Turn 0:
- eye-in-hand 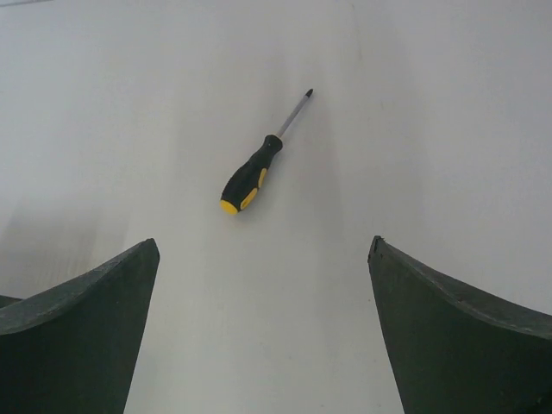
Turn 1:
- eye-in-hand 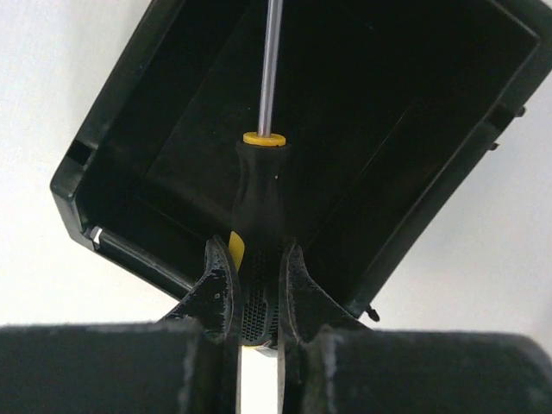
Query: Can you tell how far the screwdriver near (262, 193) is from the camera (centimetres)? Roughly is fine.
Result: 13
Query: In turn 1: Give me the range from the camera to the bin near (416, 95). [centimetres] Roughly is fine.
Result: 20
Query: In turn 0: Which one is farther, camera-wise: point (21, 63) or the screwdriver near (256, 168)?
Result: point (21, 63)
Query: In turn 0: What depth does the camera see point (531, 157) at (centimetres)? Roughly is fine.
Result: 31
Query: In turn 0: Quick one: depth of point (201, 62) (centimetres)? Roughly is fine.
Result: 40
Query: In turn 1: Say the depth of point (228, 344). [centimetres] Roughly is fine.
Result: 8
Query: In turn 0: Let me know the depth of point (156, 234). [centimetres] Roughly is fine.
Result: 31
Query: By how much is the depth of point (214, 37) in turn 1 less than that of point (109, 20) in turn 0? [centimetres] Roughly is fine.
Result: 28
